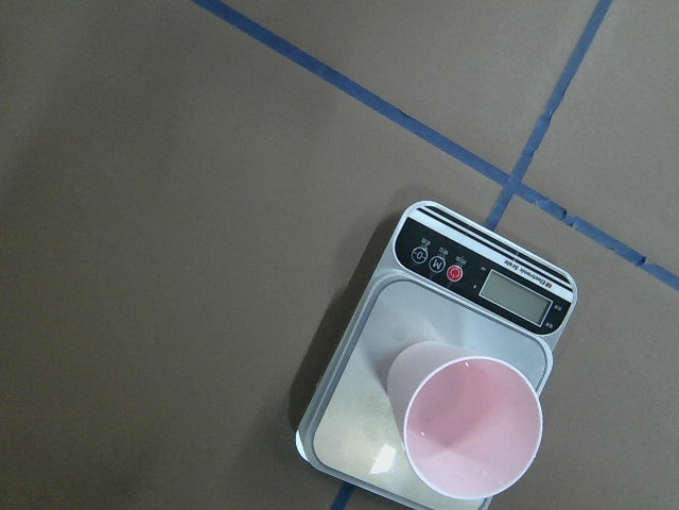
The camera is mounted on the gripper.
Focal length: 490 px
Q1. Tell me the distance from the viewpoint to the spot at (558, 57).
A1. about 37.6cm

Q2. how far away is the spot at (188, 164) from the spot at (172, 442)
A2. about 20.1cm

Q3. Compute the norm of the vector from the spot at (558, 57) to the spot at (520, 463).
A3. about 29.3cm

